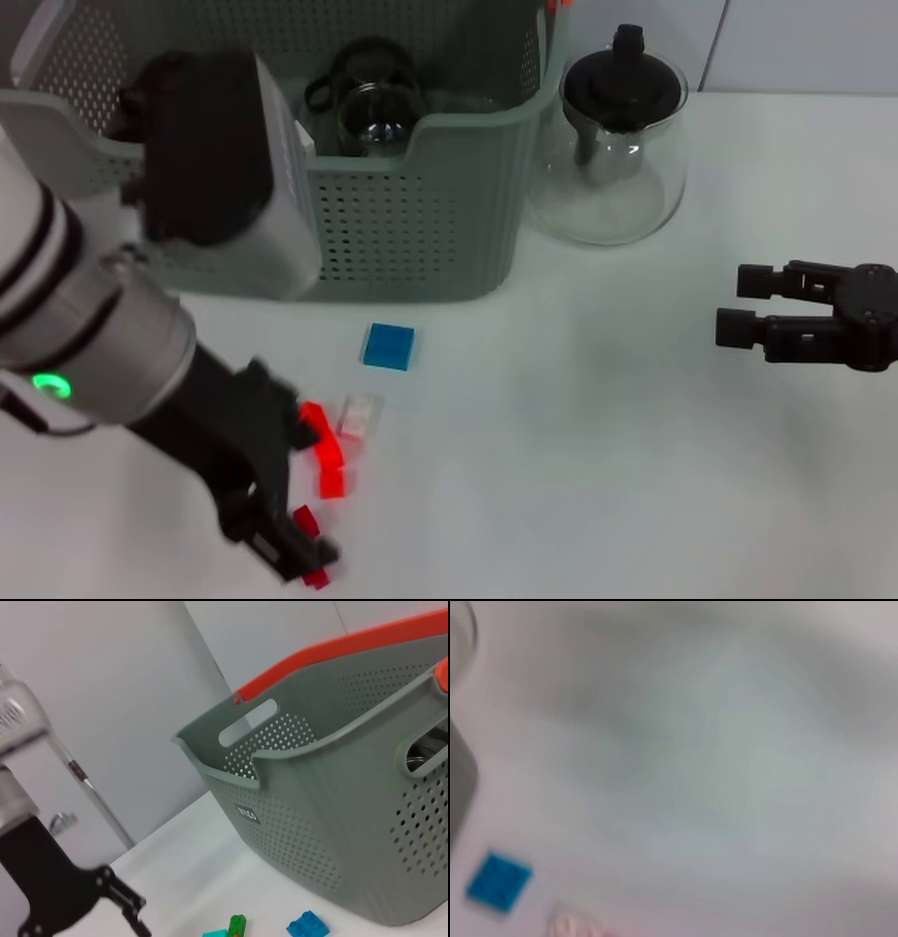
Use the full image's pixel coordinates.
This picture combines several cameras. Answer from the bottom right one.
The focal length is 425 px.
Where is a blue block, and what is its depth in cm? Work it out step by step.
Location: (498, 882)
Endpoints: (485, 907), (509, 860)
Apparent size = sqrt((509 - 485)**2 + (907 - 860)**2) = 53 px
Actual size ~ 3.3 cm
Depth = focal length * actual size / apparent size = 425 * 3.3 / 53 = 26.5 cm
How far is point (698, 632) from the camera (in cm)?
39.5
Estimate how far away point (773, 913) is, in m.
0.290
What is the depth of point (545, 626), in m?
0.385
